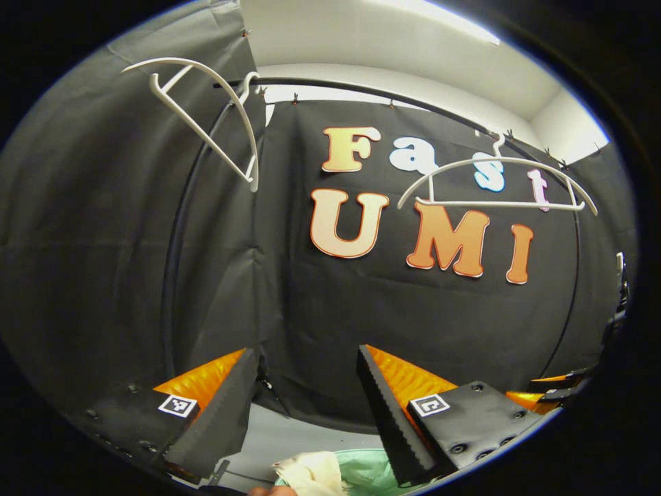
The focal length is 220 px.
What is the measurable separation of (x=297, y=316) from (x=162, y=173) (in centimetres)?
79.8

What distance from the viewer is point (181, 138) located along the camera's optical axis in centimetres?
41.7

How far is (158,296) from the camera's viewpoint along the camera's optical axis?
1.300ft

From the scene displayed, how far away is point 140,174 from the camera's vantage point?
1.038ft

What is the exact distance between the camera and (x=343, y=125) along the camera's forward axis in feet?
3.07

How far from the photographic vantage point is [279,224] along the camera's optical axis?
0.95 metres

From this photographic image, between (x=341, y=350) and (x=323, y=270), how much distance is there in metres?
0.41

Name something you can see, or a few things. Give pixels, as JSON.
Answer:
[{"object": "hamper", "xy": [369, 472]}, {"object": "garment", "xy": [310, 472]}]

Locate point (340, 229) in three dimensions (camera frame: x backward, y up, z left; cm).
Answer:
(-87.7, 8.6, -4.1)

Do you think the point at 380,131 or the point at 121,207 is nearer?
the point at 121,207

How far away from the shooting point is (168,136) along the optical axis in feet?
1.21

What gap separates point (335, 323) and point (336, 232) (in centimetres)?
42.7

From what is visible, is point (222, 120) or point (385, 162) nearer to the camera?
point (222, 120)

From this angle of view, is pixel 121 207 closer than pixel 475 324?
Yes

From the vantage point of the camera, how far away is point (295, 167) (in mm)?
958

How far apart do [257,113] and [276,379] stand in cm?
153.8

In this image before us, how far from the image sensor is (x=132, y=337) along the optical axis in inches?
11.88

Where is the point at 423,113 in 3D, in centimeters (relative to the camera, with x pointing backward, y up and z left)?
(-90.8, 82.1, -53.1)
